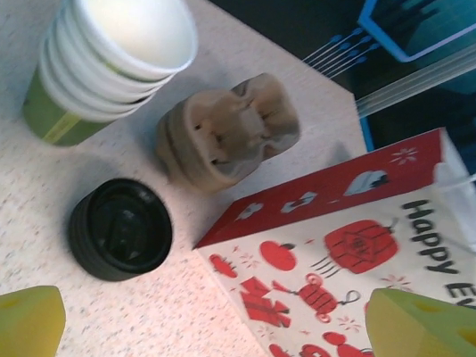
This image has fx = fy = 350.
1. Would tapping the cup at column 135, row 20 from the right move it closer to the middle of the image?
No.
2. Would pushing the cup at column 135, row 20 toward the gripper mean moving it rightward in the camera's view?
Yes.
